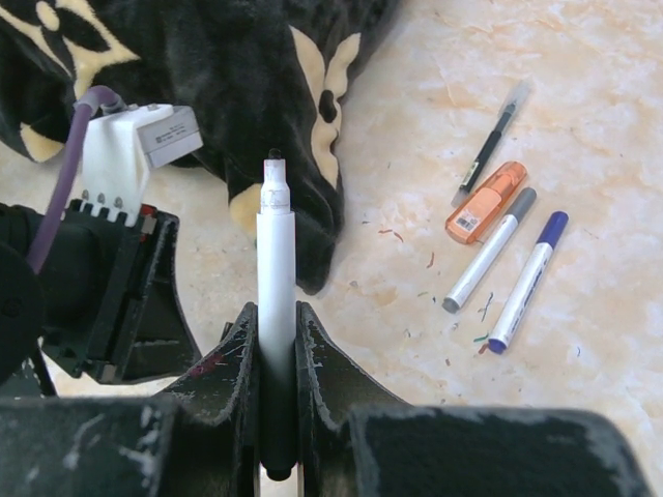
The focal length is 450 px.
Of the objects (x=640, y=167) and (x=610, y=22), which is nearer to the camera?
(x=640, y=167)

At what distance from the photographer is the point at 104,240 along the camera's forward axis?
21.9 centimetres

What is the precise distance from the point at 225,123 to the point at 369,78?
0.201 metres

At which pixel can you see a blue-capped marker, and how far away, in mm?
(527, 281), 345 mm

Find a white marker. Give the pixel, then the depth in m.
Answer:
(276, 238), 0.103 m

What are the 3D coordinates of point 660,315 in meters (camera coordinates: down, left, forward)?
(0.047, -0.229, 0.330)

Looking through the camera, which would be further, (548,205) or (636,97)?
(636,97)

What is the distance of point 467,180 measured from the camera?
0.391 meters

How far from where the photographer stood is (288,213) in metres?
0.104

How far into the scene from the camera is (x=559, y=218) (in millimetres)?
362

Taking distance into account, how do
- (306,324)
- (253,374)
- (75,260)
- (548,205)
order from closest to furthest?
1. (253,374)
2. (306,324)
3. (75,260)
4. (548,205)

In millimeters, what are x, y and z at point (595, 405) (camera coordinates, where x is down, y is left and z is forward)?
(105, -176, 312)

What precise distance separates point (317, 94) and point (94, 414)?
14.53 inches

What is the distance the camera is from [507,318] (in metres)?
0.336

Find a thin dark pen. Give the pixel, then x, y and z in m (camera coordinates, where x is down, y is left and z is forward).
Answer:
(489,144), at (-0.090, -0.136, 0.402)

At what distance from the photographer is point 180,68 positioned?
32.1 centimetres

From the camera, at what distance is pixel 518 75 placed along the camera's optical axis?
437mm

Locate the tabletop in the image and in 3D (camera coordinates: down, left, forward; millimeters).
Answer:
(642, 342), at (65, -214, 324)

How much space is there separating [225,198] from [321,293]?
0.457 feet

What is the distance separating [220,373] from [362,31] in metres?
0.420

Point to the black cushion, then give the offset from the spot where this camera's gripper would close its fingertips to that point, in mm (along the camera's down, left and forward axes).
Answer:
(197, 72), offset (-148, 81, 168)

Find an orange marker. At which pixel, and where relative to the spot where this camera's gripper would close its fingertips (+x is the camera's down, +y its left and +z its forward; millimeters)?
[485, 202], offset (-59, -140, 225)

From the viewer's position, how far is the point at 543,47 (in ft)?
1.464
